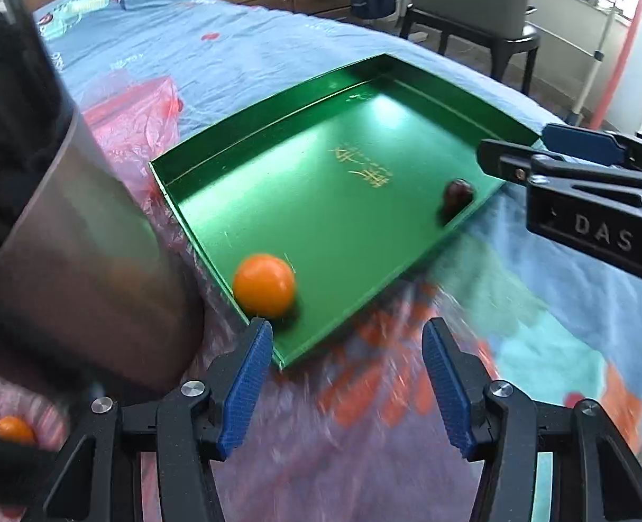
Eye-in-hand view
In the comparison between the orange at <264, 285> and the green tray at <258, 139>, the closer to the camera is the orange.
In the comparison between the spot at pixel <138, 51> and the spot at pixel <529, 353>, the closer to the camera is the spot at pixel <529, 353>.
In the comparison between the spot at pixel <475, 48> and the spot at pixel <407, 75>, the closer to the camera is the spot at pixel <407, 75>.
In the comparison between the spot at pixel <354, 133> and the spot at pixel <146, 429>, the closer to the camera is the spot at pixel <146, 429>.
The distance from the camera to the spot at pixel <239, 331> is 7.8 inches.
